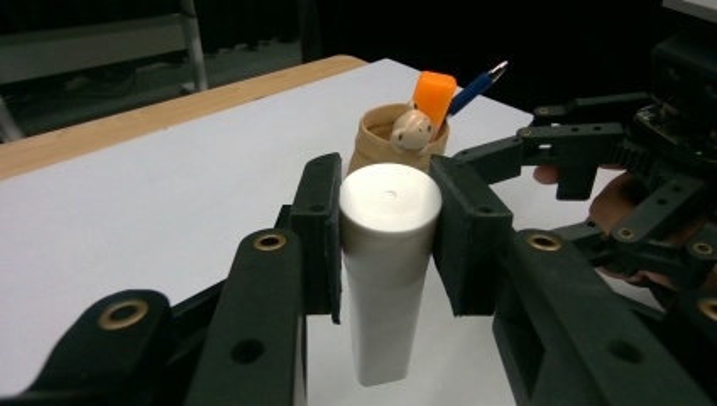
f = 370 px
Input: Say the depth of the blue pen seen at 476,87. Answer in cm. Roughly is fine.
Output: Around 28 cm.
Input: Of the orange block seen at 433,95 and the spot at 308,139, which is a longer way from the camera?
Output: I'd go with the spot at 308,139.
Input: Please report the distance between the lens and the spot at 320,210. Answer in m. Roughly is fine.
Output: The camera is 0.07 m from the spot at 320,210.
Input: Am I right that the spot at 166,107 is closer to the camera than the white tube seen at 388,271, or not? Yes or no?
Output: no
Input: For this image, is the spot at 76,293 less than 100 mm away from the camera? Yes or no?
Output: no
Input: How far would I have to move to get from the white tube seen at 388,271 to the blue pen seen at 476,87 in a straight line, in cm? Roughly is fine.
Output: Straight line: 24 cm.
